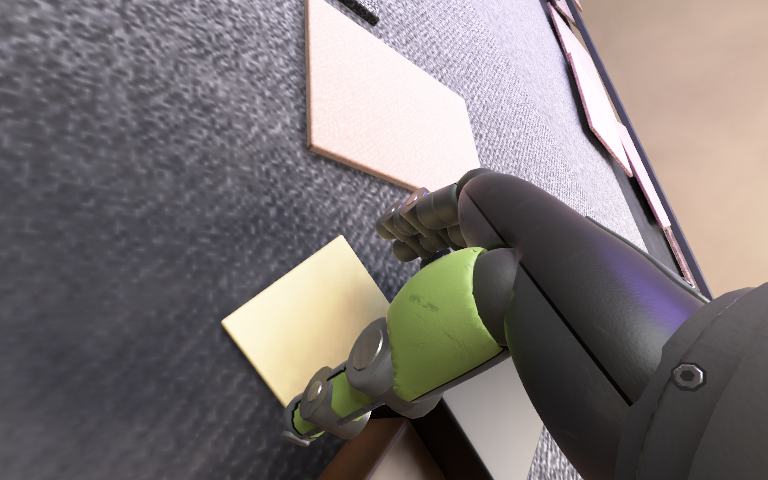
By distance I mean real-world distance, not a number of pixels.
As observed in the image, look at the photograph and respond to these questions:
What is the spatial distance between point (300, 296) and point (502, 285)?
133mm

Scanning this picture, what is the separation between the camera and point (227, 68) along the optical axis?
22.2 centimetres

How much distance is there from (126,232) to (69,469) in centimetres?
8.4

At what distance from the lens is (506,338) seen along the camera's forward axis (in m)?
0.082

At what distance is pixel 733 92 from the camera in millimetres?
1626

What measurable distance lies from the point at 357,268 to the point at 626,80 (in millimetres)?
2287

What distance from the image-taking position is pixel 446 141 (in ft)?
1.163

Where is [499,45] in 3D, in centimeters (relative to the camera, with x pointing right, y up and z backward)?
(19.0, 32.0, -61.7)

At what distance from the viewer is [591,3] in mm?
2101

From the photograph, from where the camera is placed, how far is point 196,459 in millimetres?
143

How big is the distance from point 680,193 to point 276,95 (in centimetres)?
207.3

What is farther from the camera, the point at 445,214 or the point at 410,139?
the point at 410,139

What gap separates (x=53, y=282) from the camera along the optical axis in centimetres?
13.4

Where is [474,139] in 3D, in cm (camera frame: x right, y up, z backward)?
(10.1, 11.2, -41.8)

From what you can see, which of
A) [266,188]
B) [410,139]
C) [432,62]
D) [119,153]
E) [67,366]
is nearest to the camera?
[67,366]

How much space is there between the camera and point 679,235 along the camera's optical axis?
1011mm

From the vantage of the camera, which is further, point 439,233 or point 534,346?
point 439,233

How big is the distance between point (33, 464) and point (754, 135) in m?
2.257

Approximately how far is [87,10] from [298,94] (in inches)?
4.45

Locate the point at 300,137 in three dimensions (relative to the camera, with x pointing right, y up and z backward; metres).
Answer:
(-0.054, 0.066, -0.241)

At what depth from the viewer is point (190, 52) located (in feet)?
0.684

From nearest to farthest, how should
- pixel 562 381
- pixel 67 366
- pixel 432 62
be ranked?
1. pixel 562 381
2. pixel 67 366
3. pixel 432 62
